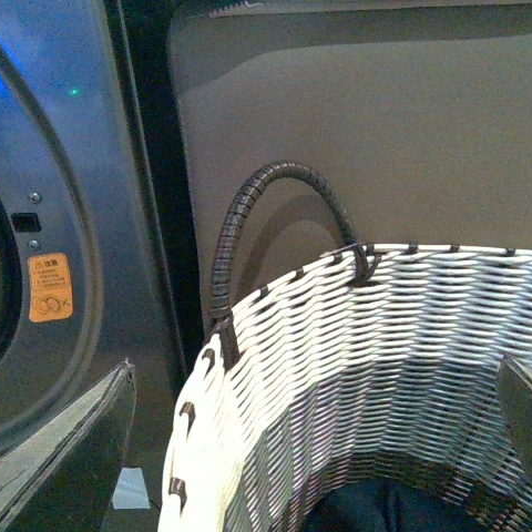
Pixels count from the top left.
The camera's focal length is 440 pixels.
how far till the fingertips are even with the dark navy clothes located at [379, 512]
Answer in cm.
20.1 centimetres
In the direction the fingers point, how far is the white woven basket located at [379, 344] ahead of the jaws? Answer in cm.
23.1 centimetres
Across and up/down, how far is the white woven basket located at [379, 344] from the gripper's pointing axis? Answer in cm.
8.9 centimetres right; 18.2 centimetres down
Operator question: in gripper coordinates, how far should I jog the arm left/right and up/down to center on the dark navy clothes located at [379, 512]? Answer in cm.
10.9 centimetres right; 38.7 centimetres down
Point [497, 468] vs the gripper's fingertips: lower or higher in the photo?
lower
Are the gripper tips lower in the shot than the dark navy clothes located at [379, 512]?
no
